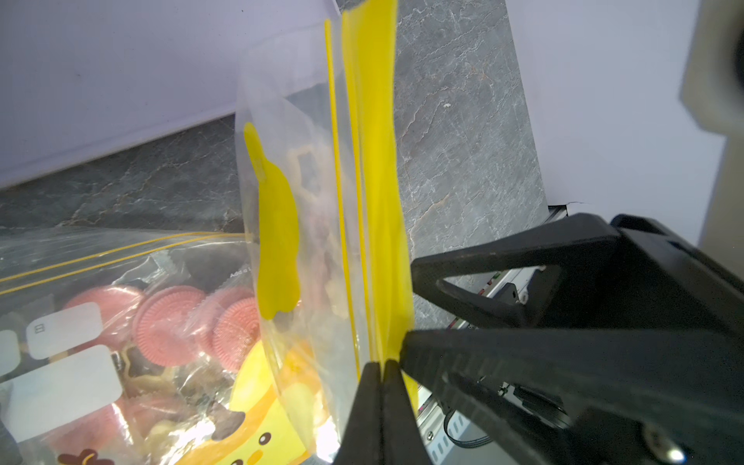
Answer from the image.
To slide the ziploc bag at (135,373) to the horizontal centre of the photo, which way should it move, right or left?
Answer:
Right
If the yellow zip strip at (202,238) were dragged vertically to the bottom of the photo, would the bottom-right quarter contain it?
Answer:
No
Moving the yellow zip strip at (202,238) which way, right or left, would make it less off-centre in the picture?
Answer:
Right
